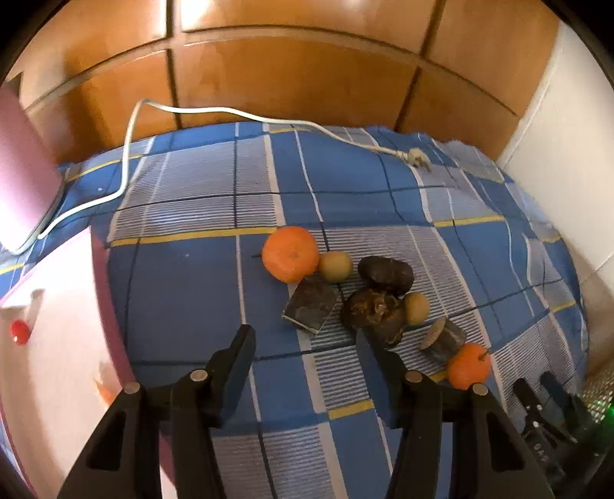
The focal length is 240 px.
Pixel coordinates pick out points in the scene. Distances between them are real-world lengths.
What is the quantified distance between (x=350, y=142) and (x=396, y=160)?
0.07m

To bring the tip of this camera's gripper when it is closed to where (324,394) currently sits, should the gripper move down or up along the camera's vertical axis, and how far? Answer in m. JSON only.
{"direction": "down", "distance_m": 0.050}

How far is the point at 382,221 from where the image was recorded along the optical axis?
0.765 ft

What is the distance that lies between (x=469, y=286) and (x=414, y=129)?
343 millimetres

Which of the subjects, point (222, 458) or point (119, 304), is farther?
point (119, 304)

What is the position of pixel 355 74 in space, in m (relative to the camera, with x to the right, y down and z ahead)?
(0.081, -0.304, 0.273)

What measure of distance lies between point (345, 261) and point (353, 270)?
0.074 ft

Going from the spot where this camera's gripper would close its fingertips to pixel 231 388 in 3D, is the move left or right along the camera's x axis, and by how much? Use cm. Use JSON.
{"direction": "left", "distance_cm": 2.5}

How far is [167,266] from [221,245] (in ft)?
0.17

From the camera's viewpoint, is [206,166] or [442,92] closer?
[206,166]

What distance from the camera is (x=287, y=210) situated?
22.1 cm

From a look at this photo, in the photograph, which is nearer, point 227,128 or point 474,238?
point 474,238

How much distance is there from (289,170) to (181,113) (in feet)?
0.72

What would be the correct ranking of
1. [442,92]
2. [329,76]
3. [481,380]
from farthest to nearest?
1. [442,92]
2. [329,76]
3. [481,380]

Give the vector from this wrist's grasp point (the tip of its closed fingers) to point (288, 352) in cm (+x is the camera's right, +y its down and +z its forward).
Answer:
(-1.1, 2.4, 2.3)

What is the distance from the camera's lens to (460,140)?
0.40 metres

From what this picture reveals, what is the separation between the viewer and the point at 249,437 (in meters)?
0.12

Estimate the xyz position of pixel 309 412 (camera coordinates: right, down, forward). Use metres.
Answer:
(0.003, 0.094, 0.133)

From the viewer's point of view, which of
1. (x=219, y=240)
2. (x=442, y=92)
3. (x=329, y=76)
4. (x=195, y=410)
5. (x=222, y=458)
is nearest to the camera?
(x=195, y=410)

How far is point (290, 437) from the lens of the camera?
0.12 meters

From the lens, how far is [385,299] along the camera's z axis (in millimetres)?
156

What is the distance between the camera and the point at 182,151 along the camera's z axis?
25.3 cm

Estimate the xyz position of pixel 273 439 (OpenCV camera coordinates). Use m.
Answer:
(-0.020, 0.109, 0.119)

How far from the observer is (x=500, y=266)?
0.758ft

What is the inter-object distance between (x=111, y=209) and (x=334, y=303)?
0.25 metres

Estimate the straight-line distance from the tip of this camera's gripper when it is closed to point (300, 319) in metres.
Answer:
0.01

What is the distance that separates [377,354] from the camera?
0.276 ft
